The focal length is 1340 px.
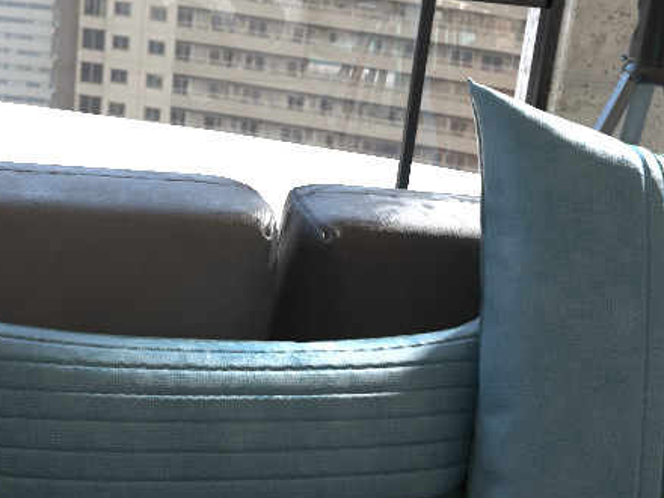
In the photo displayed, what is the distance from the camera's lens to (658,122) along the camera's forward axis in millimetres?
3140

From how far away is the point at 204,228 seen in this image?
4.34 feet

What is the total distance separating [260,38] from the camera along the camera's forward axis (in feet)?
9.49

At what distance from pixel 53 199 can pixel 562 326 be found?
0.50 meters

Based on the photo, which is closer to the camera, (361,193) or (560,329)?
(560,329)

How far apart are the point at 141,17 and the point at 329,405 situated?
1.76m

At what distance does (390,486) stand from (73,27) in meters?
1.79

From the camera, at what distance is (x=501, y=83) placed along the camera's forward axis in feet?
10.1

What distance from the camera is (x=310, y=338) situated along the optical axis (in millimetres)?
1405

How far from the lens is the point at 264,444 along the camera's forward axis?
46.9 inches

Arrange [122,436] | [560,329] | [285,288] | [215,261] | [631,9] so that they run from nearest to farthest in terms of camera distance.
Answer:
[122,436], [560,329], [215,261], [285,288], [631,9]

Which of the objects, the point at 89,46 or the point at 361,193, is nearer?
the point at 361,193

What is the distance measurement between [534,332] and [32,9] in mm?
1800

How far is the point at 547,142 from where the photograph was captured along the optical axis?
1295 mm

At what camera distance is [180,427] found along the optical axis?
1.17 meters

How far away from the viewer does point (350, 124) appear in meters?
3.01

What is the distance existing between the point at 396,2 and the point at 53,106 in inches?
30.9

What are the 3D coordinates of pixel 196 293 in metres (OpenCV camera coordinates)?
(-0.13, 0.04, 1.32)

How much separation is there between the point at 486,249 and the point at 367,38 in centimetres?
172

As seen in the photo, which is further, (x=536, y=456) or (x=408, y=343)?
(x=408, y=343)

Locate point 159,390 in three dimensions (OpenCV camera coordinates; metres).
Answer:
(-0.15, 0.12, 1.18)

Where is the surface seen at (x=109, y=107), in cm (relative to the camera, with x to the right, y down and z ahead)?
(-48, -30, 285)

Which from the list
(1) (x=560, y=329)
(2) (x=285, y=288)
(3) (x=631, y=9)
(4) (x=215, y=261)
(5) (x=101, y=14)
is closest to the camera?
(1) (x=560, y=329)
